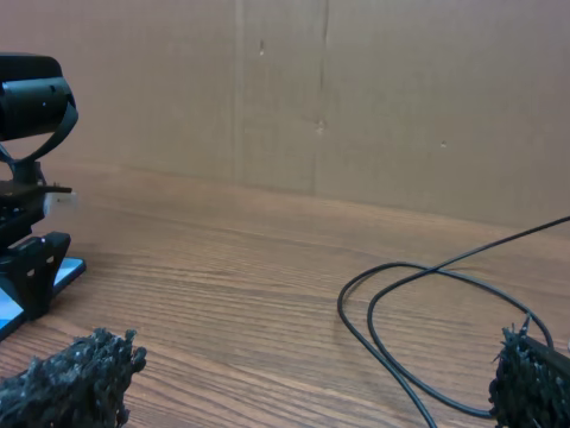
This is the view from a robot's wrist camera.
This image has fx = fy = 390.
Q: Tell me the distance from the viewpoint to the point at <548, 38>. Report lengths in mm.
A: Approx. 465 mm.
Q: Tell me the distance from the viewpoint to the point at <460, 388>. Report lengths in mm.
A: Approx. 303 mm.
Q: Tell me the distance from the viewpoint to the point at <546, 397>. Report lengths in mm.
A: Approx. 73 mm.
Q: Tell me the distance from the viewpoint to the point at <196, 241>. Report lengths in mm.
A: Approx. 511 mm.
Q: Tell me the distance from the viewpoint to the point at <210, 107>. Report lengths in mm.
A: Approx. 660 mm.
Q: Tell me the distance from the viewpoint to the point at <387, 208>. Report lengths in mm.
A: Approx. 614 mm.
